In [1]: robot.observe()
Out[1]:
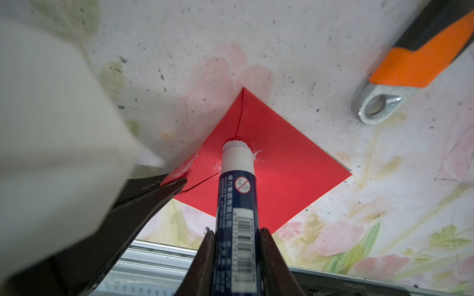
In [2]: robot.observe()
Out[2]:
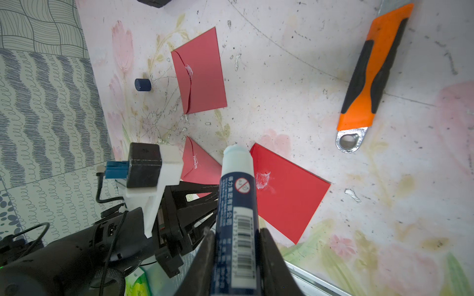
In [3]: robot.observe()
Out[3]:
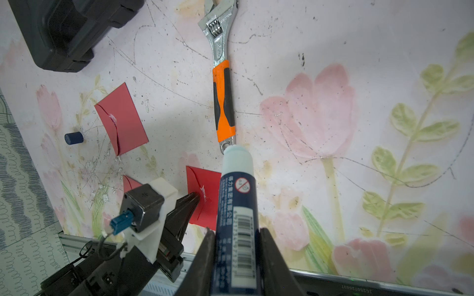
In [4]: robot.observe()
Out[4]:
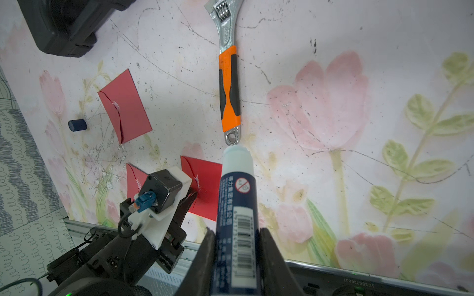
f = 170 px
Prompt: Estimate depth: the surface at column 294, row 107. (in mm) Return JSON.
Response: {"answer_mm": 202}

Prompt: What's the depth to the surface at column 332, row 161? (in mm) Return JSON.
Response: {"answer_mm": 200}

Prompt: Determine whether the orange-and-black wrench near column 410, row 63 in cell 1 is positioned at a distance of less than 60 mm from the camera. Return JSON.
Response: {"answer": false}

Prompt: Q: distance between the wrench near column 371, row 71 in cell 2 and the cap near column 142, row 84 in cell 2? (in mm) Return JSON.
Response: {"answer_mm": 397}

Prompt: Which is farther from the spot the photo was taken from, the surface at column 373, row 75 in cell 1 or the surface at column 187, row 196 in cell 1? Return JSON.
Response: {"answer": "surface at column 187, row 196 in cell 1"}

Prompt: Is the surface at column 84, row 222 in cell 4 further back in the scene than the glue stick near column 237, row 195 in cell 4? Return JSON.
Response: {"answer": true}

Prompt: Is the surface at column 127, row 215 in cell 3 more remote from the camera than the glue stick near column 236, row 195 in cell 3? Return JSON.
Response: {"answer": true}

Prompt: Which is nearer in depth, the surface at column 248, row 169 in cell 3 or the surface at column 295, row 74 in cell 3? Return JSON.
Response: {"answer": "surface at column 248, row 169 in cell 3"}

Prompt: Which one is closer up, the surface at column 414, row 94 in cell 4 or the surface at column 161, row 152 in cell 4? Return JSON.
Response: {"answer": "surface at column 414, row 94 in cell 4"}

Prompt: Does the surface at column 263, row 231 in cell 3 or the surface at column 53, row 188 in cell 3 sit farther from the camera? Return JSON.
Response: {"answer": "surface at column 53, row 188 in cell 3"}

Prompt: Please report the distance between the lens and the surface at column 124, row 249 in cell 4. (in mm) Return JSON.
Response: {"answer_mm": 193}

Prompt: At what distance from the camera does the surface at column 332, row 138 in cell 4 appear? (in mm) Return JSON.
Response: {"answer_mm": 194}

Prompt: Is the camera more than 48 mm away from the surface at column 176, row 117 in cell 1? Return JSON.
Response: {"answer": true}

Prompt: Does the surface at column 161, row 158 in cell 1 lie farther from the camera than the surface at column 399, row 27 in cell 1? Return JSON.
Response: {"answer": true}

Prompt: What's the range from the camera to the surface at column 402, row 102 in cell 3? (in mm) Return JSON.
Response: {"answer_mm": 164}

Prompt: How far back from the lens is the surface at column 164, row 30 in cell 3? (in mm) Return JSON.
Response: {"answer_mm": 248}

